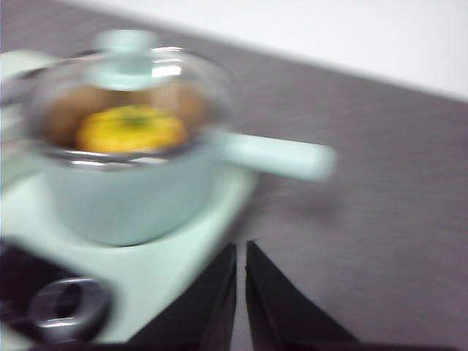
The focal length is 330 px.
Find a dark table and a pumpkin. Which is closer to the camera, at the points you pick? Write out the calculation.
Dark table: pixel (380, 220), depth ≈ 37.6 cm
Pumpkin: pixel (131, 129), depth ≈ 28.8 cm
Comparison: 28.8 < 37.6
Closer: pumpkin
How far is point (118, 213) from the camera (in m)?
0.232
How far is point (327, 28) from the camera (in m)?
0.620
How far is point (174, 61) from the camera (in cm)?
29.6
